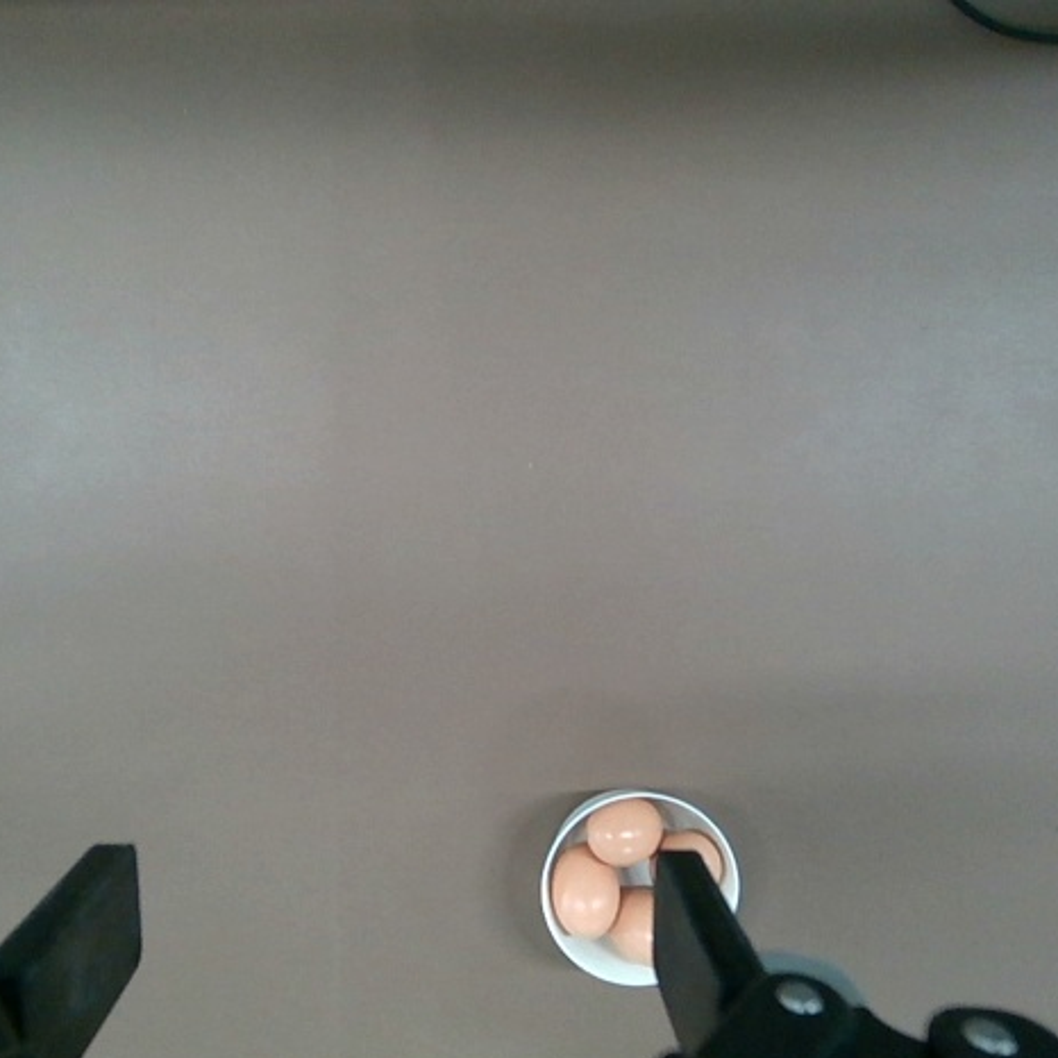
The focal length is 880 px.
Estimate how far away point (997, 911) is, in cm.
56.5
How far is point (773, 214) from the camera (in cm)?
54.7
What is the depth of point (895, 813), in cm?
56.3
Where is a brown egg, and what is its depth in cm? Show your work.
Location: (630, 936)
Endpoints: (631, 888), (631, 961)
Size in pixels = 961 − 888 = 73 px
Physical size ≈ 4.2 cm
Depth = focal length × physical size ÷ size in pixels = 880 × 4.2 ÷ 73 = 50.6 cm
